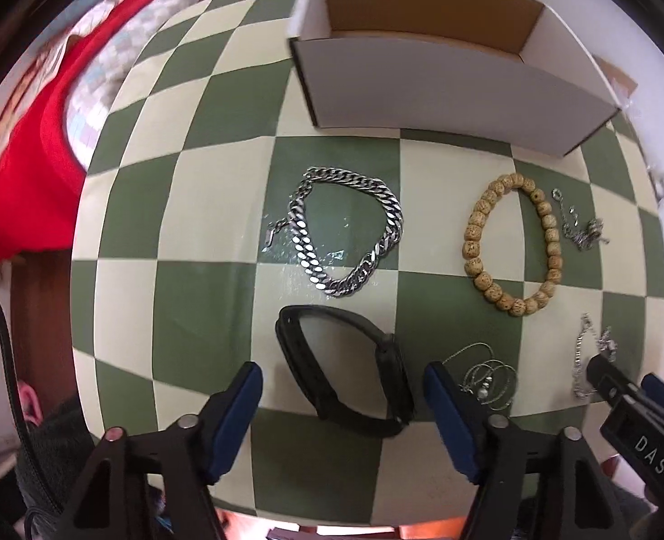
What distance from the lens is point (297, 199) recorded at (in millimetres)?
147

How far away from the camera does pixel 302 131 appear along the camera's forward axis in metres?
0.15

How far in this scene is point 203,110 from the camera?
0.17m

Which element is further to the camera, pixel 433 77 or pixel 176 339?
pixel 176 339

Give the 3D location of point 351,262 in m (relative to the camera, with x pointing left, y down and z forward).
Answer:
(-0.010, -0.004, 0.140)

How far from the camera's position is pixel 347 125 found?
147mm

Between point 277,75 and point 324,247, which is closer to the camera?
point 324,247

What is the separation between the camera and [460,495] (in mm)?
114

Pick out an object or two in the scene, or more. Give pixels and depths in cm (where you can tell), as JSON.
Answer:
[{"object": "wooden bead bracelet", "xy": [512, 246]}, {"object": "heavy silver curb chain", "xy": [344, 237]}, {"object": "green-and-cream checked table", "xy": [203, 292], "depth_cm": 14.7}, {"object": "empty white cardboard box", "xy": [430, 69], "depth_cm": 9.6}, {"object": "black wristband", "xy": [340, 369], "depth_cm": 13.3}, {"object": "red bedcover", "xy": [18, 142]}]

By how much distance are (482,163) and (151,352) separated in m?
0.24

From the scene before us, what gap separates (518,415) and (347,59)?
204 mm

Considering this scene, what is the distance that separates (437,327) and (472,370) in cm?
3.2

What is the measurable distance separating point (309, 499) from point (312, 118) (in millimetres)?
224

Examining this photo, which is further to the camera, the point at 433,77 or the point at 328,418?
the point at 328,418

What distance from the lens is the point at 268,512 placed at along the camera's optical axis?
0.12 metres

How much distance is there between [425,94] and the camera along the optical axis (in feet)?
0.37

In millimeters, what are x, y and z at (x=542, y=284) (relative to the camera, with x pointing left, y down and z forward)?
(-120, 6, 126)

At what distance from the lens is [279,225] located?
0.481 ft
